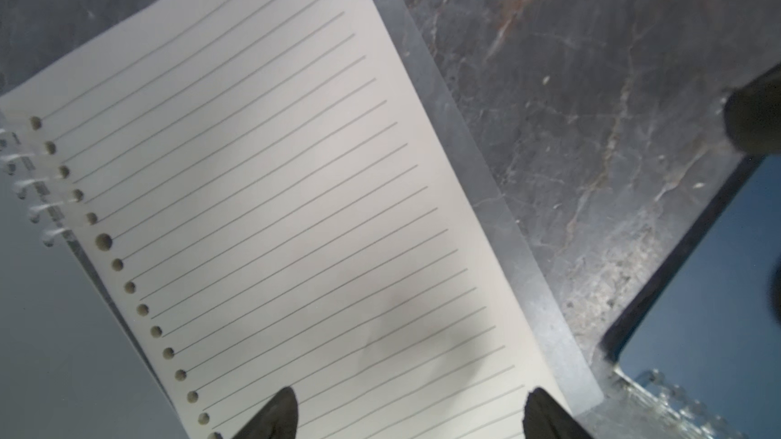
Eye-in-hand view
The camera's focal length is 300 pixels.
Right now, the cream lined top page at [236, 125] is 0.111 m from the gripper tips.
